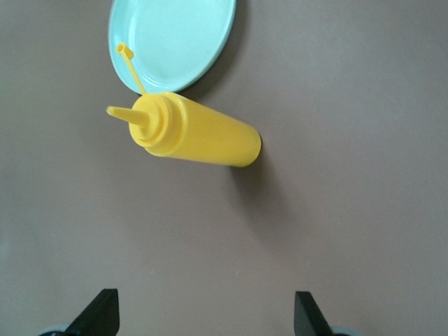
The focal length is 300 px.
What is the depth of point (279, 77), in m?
0.319
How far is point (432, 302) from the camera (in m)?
0.250
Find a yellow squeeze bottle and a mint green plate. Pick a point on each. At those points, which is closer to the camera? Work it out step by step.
Yellow squeeze bottle: at (196, 136), depth ≈ 22.5 cm
Mint green plate: at (173, 39), depth ≈ 38.5 cm
Comparison: 22.5 < 38.5
Answer: yellow squeeze bottle
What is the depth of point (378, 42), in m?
0.274
